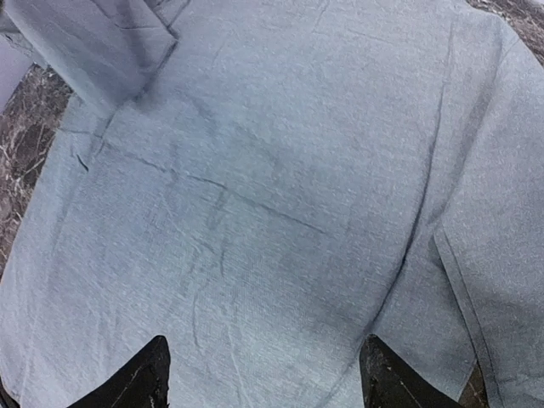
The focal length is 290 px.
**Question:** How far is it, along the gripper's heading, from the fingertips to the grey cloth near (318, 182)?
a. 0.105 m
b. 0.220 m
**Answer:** a

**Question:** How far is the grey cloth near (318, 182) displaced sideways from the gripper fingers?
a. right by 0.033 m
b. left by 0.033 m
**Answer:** a

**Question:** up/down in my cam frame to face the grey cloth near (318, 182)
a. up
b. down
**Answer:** a

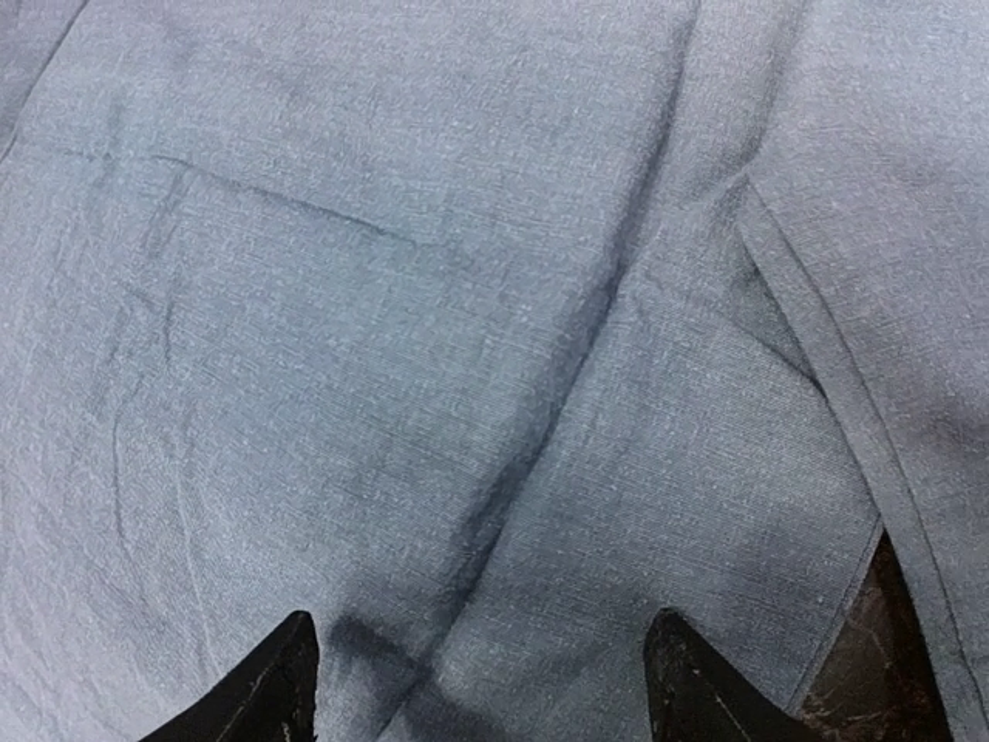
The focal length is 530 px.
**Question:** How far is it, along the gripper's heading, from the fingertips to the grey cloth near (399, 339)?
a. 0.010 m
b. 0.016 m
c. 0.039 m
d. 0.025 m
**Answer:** c

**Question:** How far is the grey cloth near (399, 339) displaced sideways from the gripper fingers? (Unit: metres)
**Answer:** left by 0.017 m

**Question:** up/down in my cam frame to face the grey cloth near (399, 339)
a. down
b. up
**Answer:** b

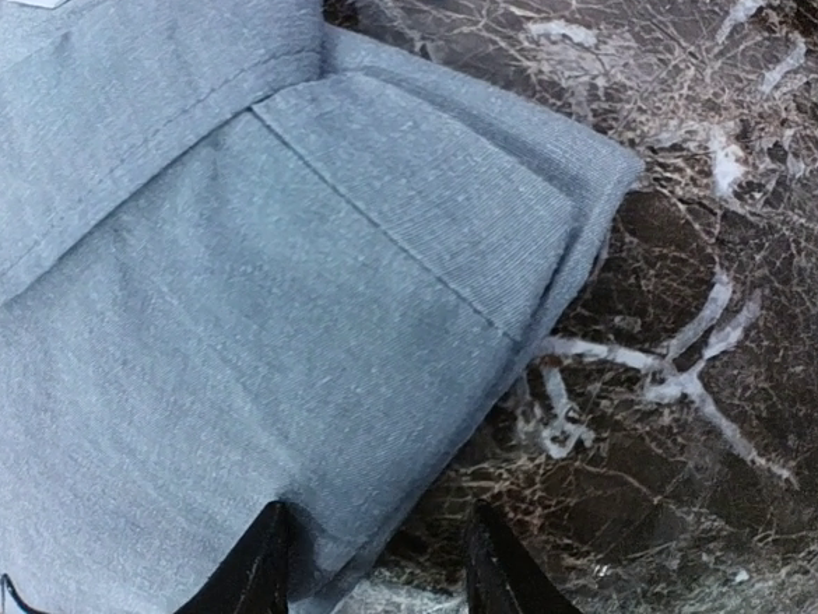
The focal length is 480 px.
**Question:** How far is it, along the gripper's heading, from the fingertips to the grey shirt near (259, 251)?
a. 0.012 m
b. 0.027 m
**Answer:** a

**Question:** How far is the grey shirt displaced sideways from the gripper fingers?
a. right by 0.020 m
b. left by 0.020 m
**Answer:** b

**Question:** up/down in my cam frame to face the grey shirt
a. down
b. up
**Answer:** b

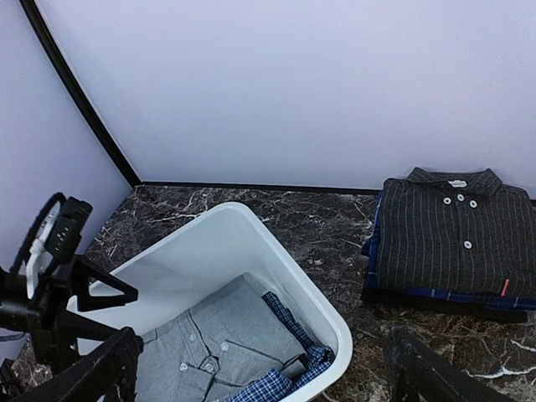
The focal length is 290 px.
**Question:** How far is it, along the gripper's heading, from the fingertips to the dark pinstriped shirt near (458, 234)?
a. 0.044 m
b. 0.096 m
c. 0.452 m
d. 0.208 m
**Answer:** d

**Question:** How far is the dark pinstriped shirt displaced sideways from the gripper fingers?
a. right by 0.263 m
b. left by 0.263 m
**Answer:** a

